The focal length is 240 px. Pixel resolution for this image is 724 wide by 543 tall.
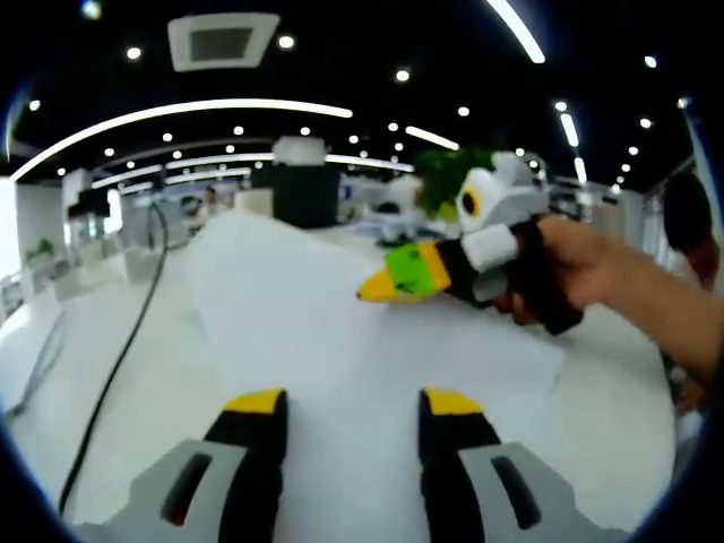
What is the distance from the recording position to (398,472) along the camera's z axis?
0.258ft

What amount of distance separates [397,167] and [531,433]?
19.666 feet

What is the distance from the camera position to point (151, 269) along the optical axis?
30.0 centimetres

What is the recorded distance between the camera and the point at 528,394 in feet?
0.364

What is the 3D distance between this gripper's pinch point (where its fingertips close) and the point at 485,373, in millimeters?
91

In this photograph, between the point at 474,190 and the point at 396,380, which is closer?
the point at 396,380

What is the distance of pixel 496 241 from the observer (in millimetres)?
120

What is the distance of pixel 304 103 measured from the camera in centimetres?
335.9

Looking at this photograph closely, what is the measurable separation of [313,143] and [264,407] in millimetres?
5922

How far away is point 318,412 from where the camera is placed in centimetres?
11.4

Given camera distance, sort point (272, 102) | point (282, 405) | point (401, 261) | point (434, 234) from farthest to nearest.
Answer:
point (272, 102)
point (434, 234)
point (401, 261)
point (282, 405)

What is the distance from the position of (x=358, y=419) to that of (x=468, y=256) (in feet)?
0.343

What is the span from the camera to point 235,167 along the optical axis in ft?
15.871

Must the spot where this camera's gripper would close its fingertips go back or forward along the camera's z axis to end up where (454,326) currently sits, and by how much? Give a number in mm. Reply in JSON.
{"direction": "forward", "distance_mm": 75}

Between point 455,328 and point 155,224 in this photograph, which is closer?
point 455,328

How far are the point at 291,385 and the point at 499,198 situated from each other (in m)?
0.185

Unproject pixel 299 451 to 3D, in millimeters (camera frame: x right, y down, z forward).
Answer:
(-27, 80, 89)

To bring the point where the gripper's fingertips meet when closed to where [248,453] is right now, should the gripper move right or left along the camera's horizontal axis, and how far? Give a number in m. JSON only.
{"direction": "left", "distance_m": 0.030}

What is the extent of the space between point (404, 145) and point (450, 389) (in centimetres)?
604.9

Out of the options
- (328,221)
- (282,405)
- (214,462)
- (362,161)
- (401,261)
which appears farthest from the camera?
(362,161)

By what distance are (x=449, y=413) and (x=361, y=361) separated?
0.079 metres

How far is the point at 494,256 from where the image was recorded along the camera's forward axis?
12.0cm

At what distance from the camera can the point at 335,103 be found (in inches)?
142.03

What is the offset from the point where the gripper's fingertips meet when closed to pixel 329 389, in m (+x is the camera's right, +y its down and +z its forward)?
(-0.014, 0.014, 0.007)

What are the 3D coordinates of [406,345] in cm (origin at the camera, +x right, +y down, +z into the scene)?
(3.7, 4.9, 17.3)

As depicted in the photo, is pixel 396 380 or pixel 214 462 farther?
pixel 396 380

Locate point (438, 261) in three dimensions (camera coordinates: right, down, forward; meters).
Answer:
(0.042, -0.010, 0.120)
